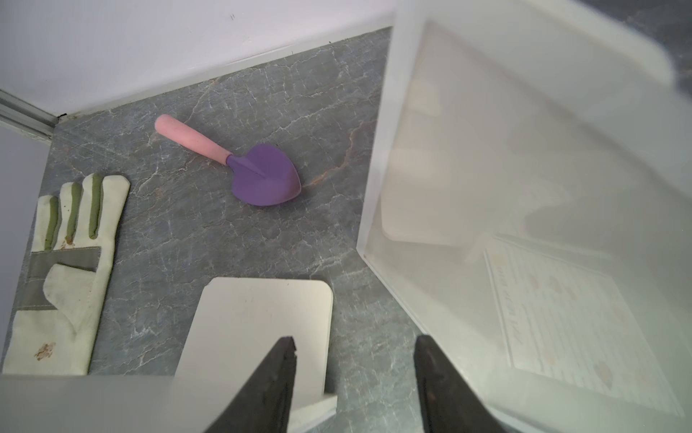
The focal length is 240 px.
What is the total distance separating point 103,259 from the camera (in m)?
0.311

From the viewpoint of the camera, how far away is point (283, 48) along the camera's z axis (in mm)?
354

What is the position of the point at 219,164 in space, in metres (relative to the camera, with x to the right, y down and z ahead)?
(-0.171, -0.061, 0.321)

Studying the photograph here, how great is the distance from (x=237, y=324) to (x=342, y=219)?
156 mm

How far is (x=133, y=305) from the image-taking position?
29.4 cm

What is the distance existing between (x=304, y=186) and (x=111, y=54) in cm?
35.1

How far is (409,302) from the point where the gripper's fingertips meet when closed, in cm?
15.1

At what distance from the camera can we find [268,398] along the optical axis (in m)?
0.069

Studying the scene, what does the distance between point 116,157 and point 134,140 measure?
3.5cm

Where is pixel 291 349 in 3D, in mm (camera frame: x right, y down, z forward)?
(-22, 48, 91)

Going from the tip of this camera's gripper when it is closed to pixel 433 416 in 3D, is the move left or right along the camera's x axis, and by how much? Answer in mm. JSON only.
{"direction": "right", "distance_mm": 27}

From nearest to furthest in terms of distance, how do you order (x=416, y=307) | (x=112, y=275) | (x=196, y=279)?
(x=416, y=307) → (x=196, y=279) → (x=112, y=275)

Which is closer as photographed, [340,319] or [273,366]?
[273,366]

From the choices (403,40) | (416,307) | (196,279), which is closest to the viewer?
(403,40)

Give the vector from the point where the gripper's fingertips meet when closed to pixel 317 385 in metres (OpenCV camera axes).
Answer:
(-0.030, 0.104, 0.137)

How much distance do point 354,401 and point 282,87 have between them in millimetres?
356

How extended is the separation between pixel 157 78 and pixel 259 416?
496mm

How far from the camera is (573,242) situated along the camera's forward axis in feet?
0.189

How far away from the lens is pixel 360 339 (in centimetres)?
23.7

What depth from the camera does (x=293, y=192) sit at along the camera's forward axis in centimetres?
27.2

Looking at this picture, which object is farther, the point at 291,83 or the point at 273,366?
the point at 291,83

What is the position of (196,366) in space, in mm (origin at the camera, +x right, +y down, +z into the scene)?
(-162, 153, 259)

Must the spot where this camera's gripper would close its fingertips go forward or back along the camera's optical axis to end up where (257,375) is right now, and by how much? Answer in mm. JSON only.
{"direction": "back", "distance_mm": 23}

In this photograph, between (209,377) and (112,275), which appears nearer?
(209,377)

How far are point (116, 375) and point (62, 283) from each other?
14.0cm

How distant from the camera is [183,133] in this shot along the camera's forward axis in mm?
305

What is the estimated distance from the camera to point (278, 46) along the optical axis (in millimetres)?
357
